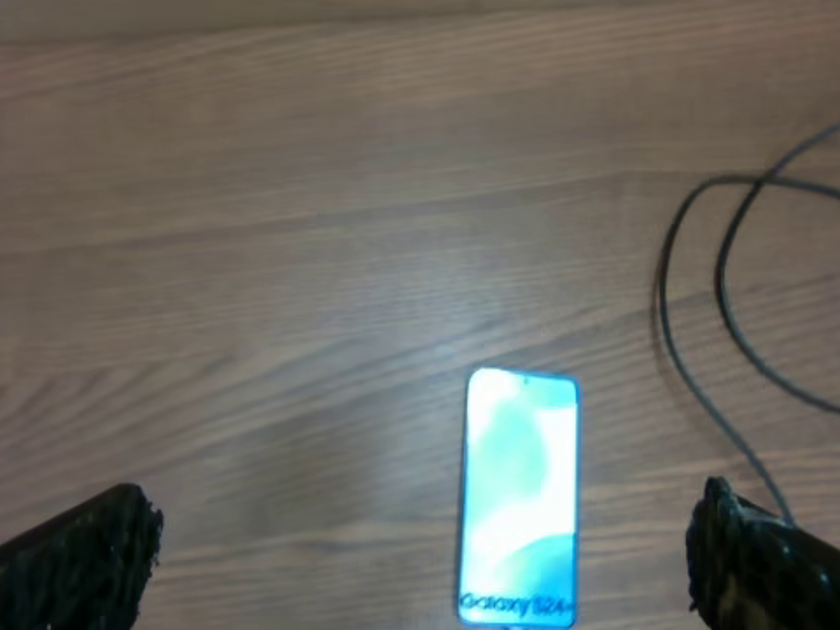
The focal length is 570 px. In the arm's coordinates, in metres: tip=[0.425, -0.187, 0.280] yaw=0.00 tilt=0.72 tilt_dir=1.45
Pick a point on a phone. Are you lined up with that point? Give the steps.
Phone: at (517, 585)
Going straight down, the gripper lands at: (379, 479)
Offset right in the image: about 0.088 m
Offset up in the image: about -0.063 m
Image right, in the arm's axes = (cos(yaw), sin(yaw)) = (cos(0.00), sin(0.00)) = (1.000, 0.000)
Image up, in the arm's axes = (-sin(yaw), cos(yaw)) = (0.000, 1.000)
Move = offset right * image right + offset up * image up = 0.088 * (1.000, 0.000) + (-0.063) * (0.000, 1.000) = (0.088, -0.063) m
New position = tip + move = (0.425, -0.187) + (0.088, -0.063) = (0.513, -0.250) m
Distance to move = sqrt(0.088^2 + (-0.063)^2) = 0.108 m
Lined up (within 0.02 m)? 0.108 >= 0.02, so no
